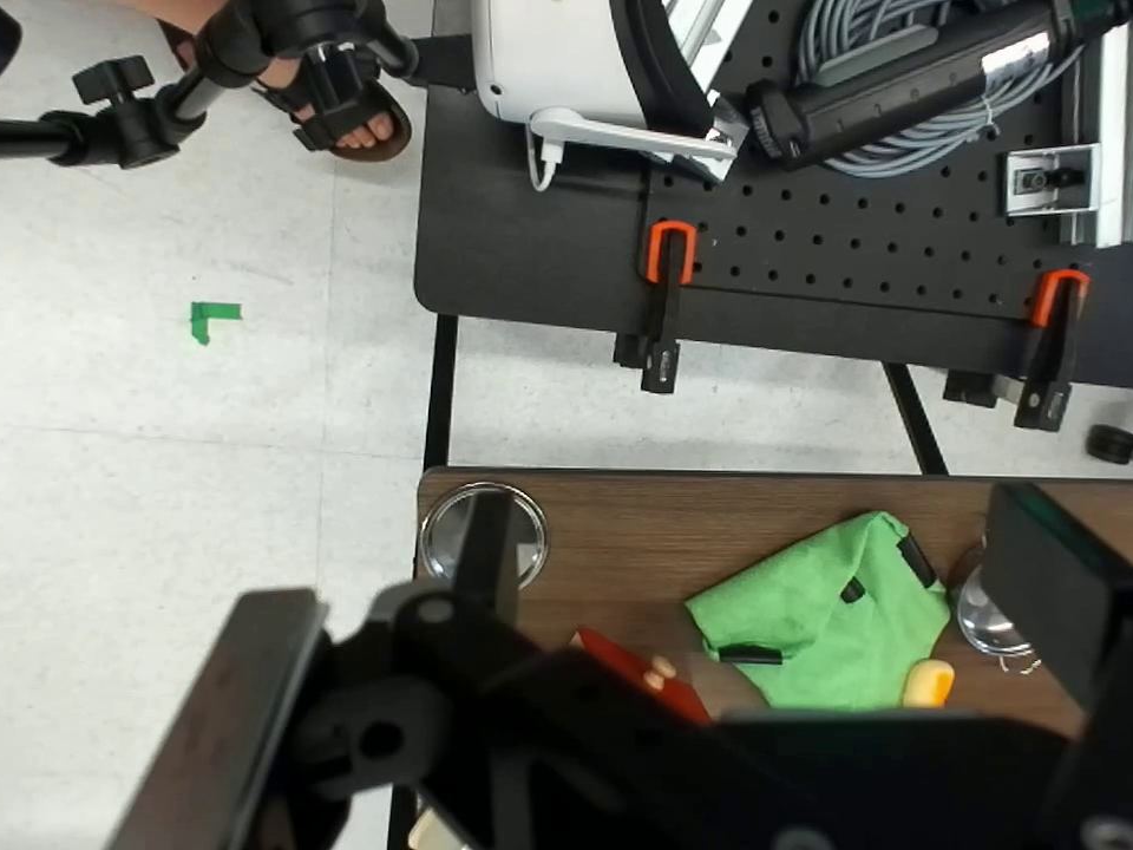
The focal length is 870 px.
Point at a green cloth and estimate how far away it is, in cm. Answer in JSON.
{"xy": [832, 621], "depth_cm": 70.3}
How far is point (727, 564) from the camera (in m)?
0.70
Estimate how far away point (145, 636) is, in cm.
145.2
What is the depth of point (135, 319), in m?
1.31
